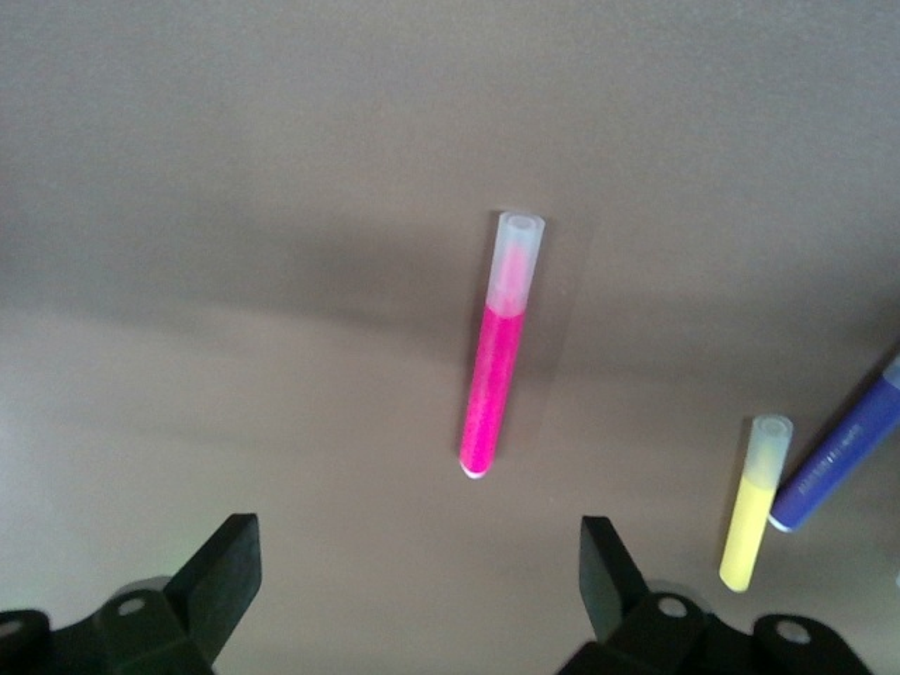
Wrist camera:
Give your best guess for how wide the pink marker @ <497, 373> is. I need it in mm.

Roughly 16 millimetres.

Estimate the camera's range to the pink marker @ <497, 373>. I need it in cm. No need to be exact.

Roughly 22 centimetres.

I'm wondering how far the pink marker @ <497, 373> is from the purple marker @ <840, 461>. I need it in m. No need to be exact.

Roughly 0.16 metres.

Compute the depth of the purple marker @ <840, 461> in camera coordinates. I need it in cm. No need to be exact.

Roughly 24 centimetres.

